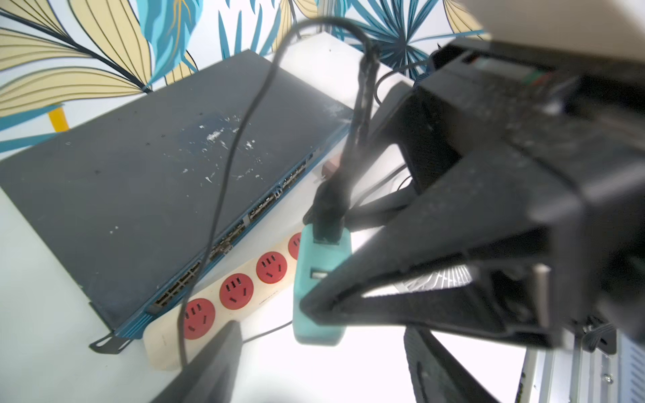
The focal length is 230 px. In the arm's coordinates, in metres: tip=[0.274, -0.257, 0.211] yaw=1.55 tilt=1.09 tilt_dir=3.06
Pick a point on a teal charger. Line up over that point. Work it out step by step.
Teal charger: at (321, 258)
Spot straight below the gripper: (322, 328)
Offset right in the picture ≈ -0.002 m
Offset up in the picture ≈ 0.025 m
Picture right, in the arm's axes = (cos(yaw), sin(yaw)) = (cos(1.55), sin(1.55)) = (0.021, 1.000)
Picture up, in the arm's axes = (-sin(yaw), cos(yaw)) = (-1.000, 0.021)
Move = offset right × picture right + offset up × picture up = -0.002 × (0.021, 1.000) + 0.025 × (-1.000, 0.021) = (-0.025, -0.001) m
Target = tip + move = (0.274, -0.257) + (-0.025, -0.001) = (0.249, -0.258) m
Length of the move = √((-0.025)² + (-0.001)²) = 0.025 m
Lined up to begin with (within 0.02 m)? 0.025 ≥ 0.02, so no
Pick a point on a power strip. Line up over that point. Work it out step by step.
Power strip: at (229, 300)
Spot straight below the gripper: (322, 328)
Offset right in the picture ≈ -0.083 m
Offset up in the picture ≈ 0.047 m
Picture right, in the arm's axes = (cos(yaw), sin(yaw)) = (cos(1.55), sin(1.55)) = (0.021, 1.000)
Picture up, in the arm's axes = (-sin(yaw), cos(yaw)) = (-1.000, 0.021)
Move = offset right × picture right + offset up × picture up = -0.083 × (0.021, 1.000) + 0.047 × (-1.000, 0.021) = (-0.049, -0.082) m
Target = tip + move = (0.274, -0.257) + (-0.049, -0.082) = (0.225, -0.339) m
Length of the move = √((-0.049)² + (-0.082)²) = 0.096 m
Lined up to begin with (within 0.02 m)? 0.096 ≥ 0.02, so no
